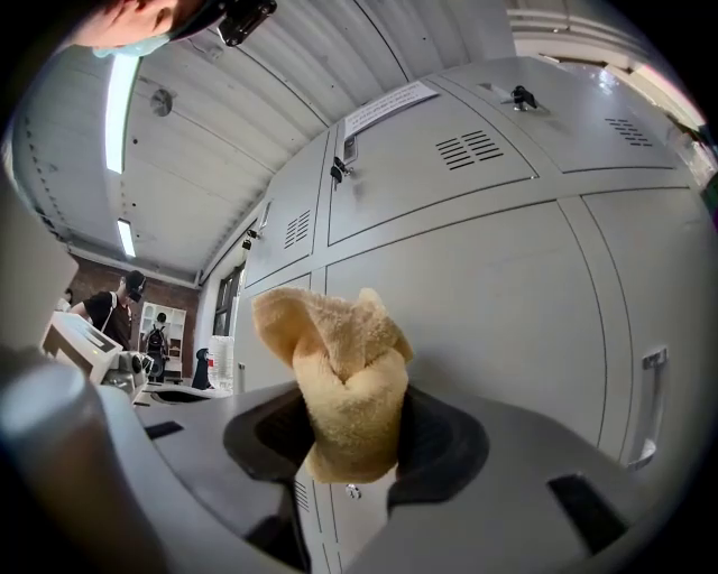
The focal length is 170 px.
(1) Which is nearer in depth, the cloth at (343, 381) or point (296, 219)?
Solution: cloth at (343, 381)
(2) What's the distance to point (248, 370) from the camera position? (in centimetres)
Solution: 28.4
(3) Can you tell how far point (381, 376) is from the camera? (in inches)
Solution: 2.7
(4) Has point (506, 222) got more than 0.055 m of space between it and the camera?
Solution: Yes.
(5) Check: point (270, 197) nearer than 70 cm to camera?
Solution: Yes.
